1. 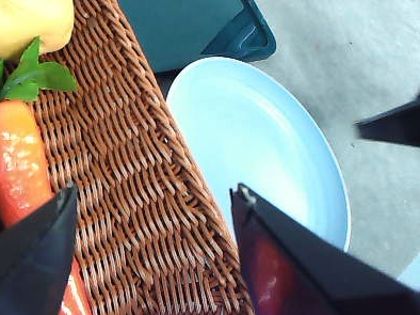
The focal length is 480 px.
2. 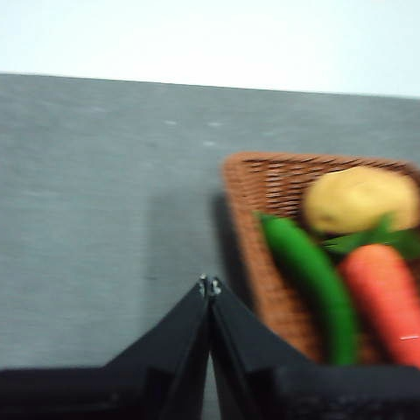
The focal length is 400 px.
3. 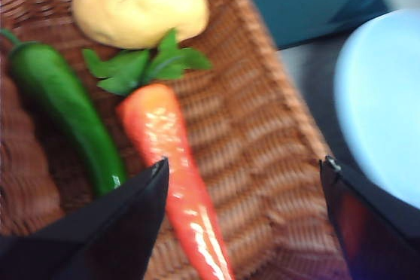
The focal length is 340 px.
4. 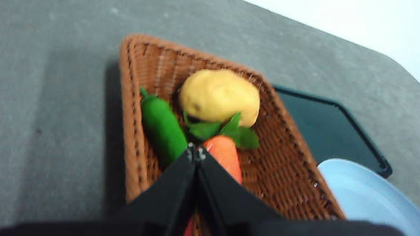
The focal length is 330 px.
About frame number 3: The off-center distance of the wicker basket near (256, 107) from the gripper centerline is 0.008 m to the right.
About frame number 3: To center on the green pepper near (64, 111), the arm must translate left.
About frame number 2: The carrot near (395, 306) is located 0.170 m from the end effector's fingertips.
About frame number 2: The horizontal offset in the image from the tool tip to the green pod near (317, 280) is 0.072 m to the right.
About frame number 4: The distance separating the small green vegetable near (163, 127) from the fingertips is 0.173 m.
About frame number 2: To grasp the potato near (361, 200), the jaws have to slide right.
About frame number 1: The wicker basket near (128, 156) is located 0.177 m from the end effector's fingertips.
